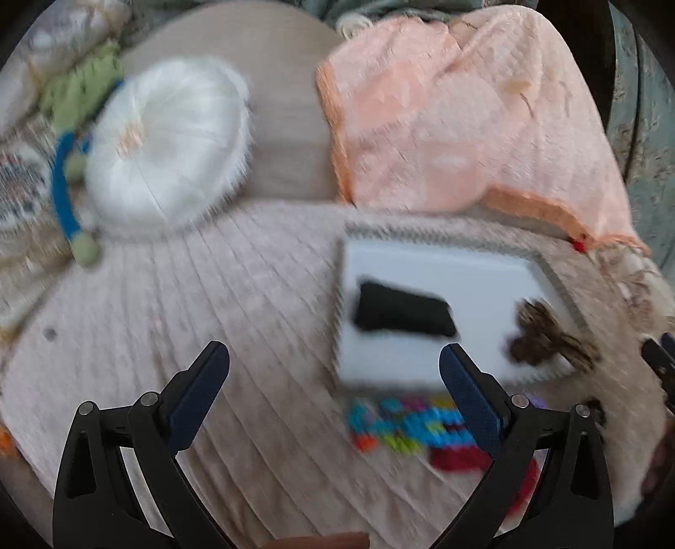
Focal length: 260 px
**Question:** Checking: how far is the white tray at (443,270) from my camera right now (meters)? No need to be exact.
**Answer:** Approximately 0.33 meters.

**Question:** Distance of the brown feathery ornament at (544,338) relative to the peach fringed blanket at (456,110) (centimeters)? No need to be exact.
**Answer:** Approximately 40 centimeters.

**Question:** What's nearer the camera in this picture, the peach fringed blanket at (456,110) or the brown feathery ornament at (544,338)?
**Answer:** The brown feathery ornament.

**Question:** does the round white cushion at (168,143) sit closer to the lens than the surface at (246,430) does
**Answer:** No.

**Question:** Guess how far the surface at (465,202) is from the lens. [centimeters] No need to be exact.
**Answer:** Approximately 44 centimeters.

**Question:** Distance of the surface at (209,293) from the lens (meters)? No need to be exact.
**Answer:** Approximately 0.29 meters.

